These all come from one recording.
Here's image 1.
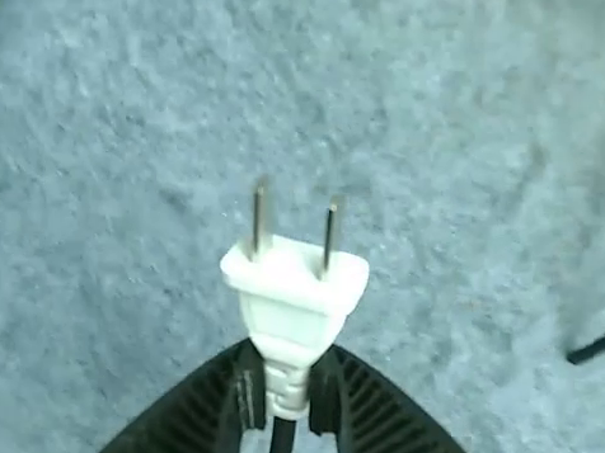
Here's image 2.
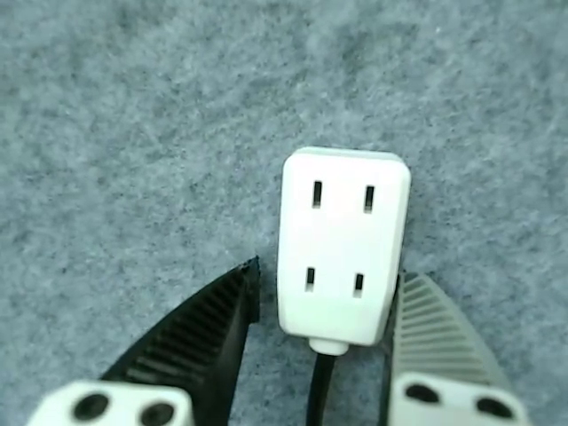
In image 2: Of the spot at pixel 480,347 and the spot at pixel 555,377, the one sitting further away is the spot at pixel 555,377.
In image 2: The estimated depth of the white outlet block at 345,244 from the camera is 10.2 centimetres.
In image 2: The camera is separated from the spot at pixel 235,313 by 10.2 centimetres.
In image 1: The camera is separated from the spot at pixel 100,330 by 18.9 centimetres.
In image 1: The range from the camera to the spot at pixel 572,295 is 18.5 centimetres.
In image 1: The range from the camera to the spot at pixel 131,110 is 17.0 centimetres.
